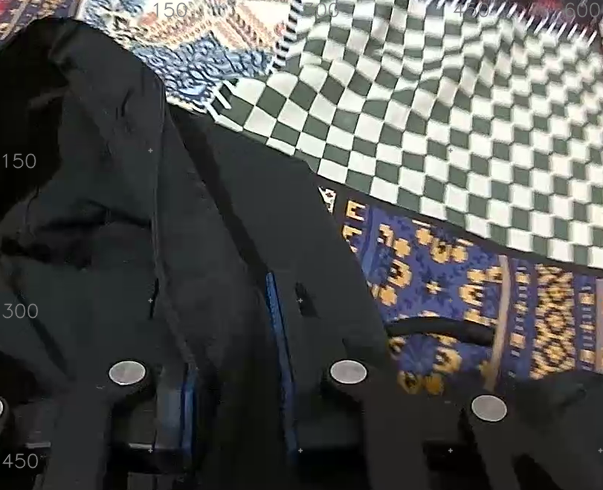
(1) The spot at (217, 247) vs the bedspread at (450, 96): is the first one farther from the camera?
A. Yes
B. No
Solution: B
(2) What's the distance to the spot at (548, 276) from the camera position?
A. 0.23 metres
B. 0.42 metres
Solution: A
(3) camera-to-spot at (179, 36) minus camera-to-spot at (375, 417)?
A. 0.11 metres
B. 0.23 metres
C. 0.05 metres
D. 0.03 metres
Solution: B
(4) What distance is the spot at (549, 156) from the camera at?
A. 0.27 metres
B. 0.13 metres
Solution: A
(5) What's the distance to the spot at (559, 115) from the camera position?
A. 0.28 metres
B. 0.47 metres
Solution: A
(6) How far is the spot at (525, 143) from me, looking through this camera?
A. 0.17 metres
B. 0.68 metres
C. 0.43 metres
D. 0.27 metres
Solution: D
